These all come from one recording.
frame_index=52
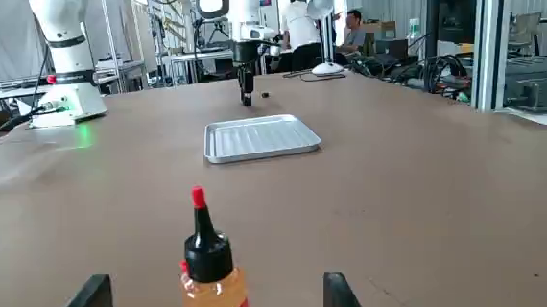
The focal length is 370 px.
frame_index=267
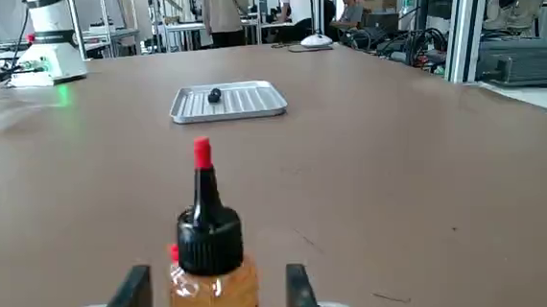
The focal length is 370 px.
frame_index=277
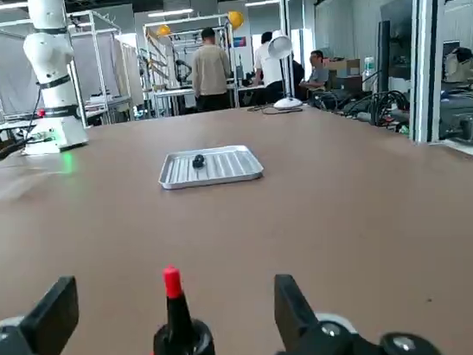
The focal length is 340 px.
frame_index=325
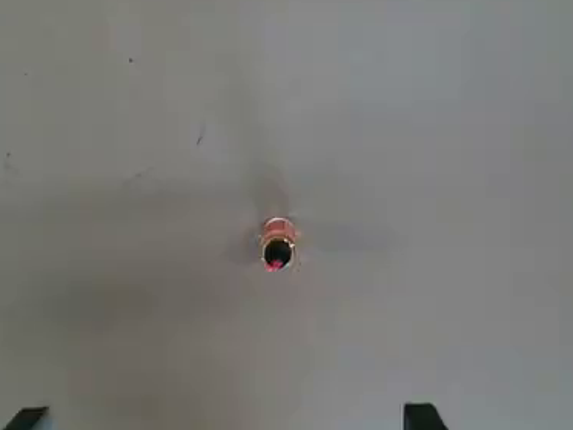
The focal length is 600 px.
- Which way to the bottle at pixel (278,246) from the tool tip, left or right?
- right
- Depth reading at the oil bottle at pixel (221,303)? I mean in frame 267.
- 4.7 inches
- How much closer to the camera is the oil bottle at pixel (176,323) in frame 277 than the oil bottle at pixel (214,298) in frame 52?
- 2.1 inches
